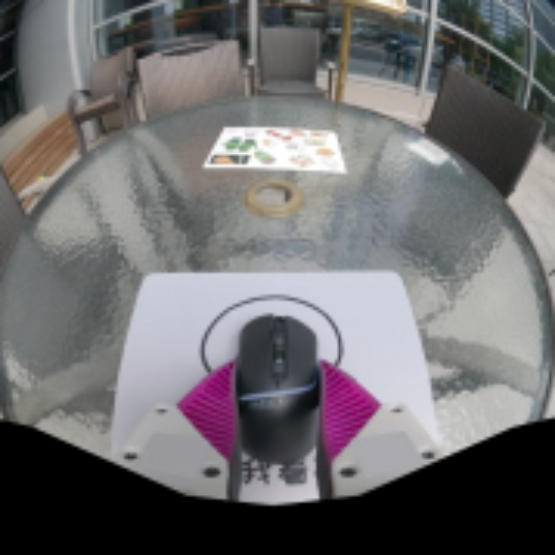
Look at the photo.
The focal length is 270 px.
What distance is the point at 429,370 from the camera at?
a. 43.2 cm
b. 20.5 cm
b
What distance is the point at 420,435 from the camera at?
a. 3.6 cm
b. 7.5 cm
b
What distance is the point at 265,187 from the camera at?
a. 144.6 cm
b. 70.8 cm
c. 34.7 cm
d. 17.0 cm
c
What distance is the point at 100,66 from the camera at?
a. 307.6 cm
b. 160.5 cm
b
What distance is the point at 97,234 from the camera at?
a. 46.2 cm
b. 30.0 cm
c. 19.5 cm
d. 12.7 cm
b
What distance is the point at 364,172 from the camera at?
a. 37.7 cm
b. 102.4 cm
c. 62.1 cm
a
